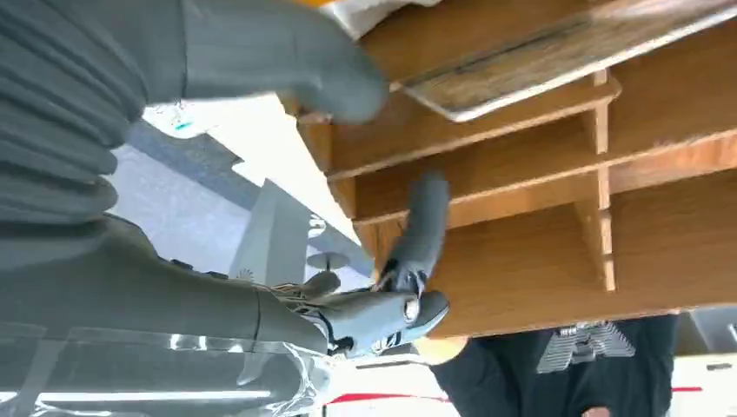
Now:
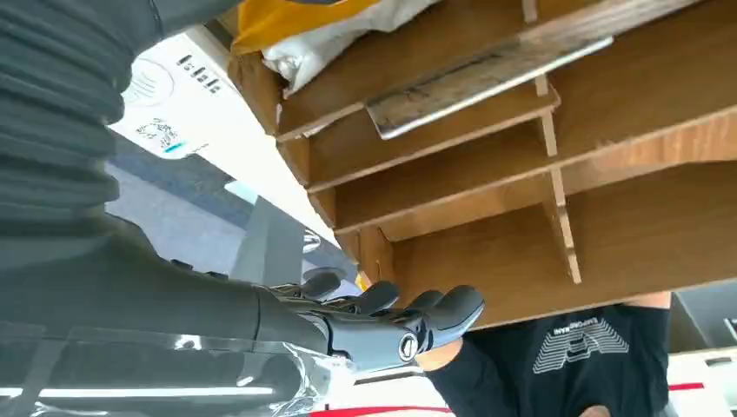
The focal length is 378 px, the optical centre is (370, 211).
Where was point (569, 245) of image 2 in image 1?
[608, 250]
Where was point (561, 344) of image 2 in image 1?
[566, 345]
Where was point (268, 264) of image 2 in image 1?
[272, 248]
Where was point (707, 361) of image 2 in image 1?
[709, 366]
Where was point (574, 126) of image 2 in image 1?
[625, 121]
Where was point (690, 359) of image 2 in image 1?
[691, 362]
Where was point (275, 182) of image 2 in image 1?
[288, 167]
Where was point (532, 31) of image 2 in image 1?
[598, 9]
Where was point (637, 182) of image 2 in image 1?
[681, 185]
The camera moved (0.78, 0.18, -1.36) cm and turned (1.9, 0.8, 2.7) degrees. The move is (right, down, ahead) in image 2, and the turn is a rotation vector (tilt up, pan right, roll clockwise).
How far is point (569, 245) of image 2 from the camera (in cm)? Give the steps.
Same point in image 1: (608, 250)
Lens distortion: small
Without the rotation = (608, 250) rotated by (-1.9, -0.8, -2.7) degrees = (603, 251)
Parallax in x = 603 − 569 = 34 px
Pixels from centre = 603 − 370 = 233 px
Depth = (focal length × move right − pixels from centre × move ahead) ÷ parallax = (378 × 0.78 − 233 × (-1.36)) ÷ 34 = (294.84 − (-316.88)) ÷ 34 = 611.72 ÷ 34 = 18.0 cm
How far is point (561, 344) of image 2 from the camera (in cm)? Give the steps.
Same point in image 1: (566, 345)
Lens distortion: small
Without the rotation = (566, 345) rotated by (-1.9, -0.8, -2.7) degrees = (568, 349)
Parallax in x = 568 − 561 = 7 px, too small to triangulate
Depth ≈ 73.0 cm
